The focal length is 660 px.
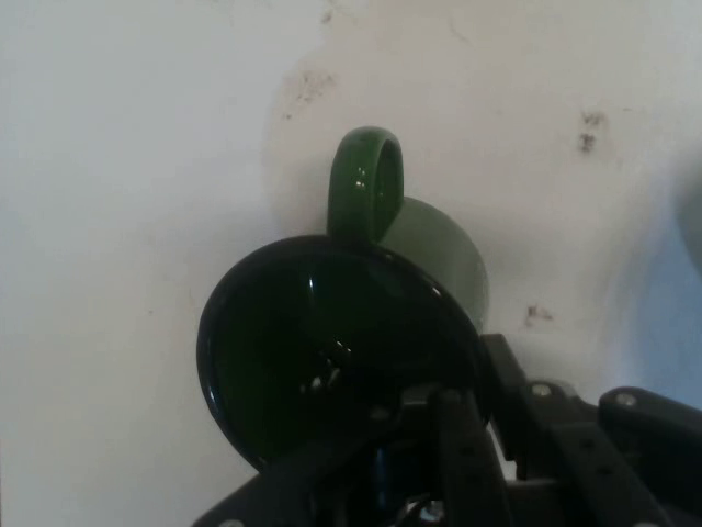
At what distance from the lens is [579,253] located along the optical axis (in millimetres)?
254

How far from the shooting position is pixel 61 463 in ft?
1.140

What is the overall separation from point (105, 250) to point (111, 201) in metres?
0.024

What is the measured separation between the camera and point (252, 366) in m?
0.209

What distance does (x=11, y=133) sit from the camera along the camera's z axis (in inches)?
12.80

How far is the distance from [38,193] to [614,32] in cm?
26.6

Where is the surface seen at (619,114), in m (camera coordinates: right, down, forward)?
(0.097, -0.054, 0.244)

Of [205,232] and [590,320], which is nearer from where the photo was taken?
[590,320]

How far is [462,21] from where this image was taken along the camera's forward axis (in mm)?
255

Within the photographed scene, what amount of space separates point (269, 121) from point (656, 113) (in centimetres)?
15.1

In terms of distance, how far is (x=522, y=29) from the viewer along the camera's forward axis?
9.82 inches

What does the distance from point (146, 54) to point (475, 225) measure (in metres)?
0.163

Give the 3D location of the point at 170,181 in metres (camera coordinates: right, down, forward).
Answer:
(-0.083, -0.037, 0.303)

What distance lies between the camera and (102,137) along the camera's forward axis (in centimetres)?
31.0

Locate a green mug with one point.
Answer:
(339, 350)

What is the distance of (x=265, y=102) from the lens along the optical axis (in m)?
0.283

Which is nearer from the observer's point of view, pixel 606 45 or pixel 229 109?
pixel 606 45
